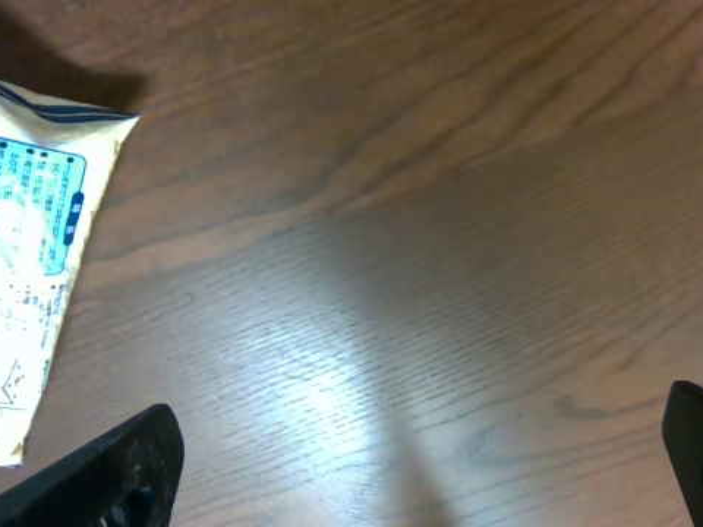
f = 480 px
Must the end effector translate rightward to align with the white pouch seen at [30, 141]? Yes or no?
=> No.
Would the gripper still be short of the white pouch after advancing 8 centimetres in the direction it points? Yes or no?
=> Yes.
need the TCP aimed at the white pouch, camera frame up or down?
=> up
